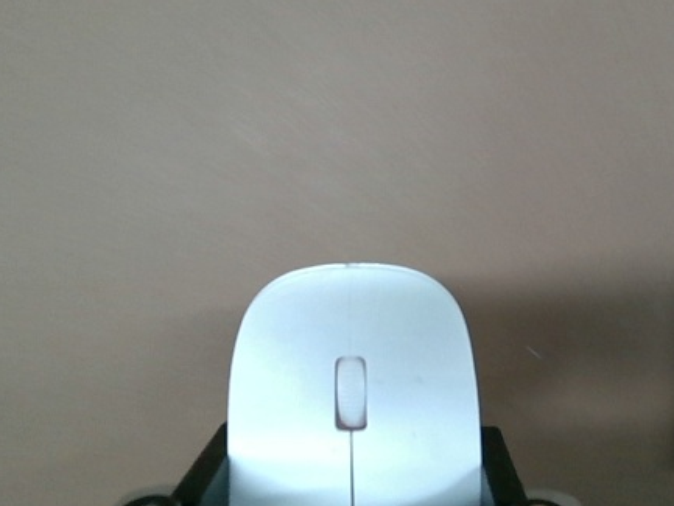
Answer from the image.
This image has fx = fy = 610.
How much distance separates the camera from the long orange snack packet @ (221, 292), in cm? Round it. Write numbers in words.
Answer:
Not in view.
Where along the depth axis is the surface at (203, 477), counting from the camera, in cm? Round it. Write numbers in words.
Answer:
Thirteen centimetres.
